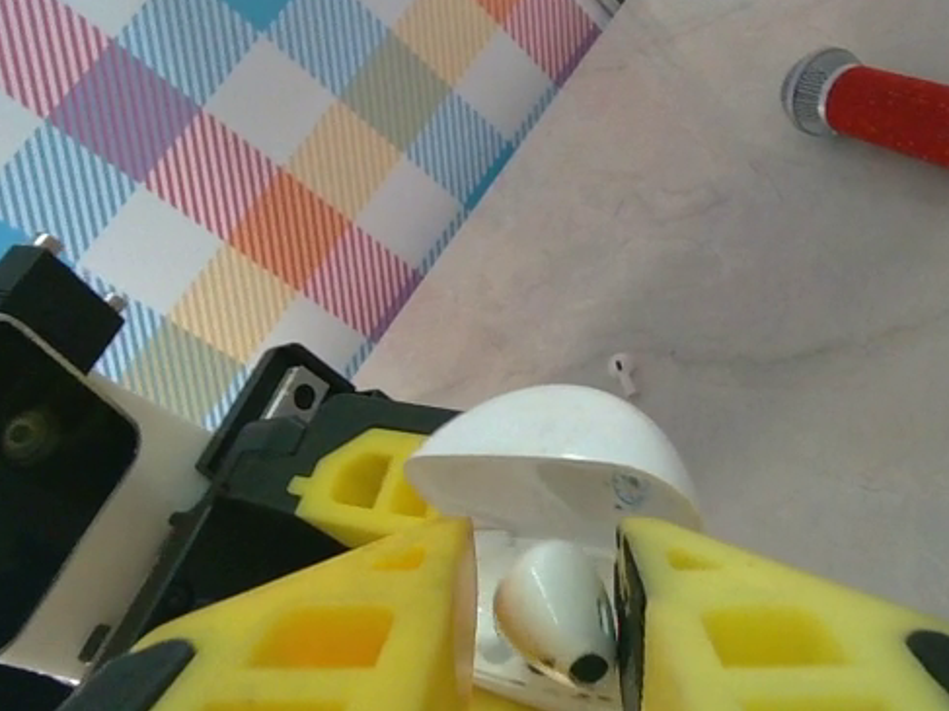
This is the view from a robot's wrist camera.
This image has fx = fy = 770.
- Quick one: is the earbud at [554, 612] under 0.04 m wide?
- yep
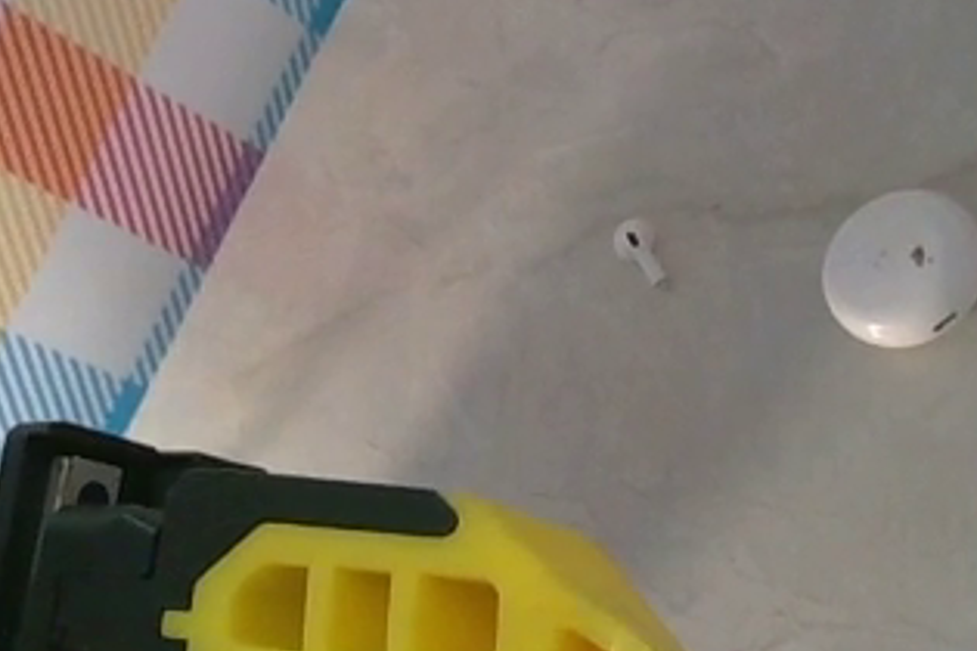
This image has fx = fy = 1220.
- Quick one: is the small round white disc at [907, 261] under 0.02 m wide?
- nope
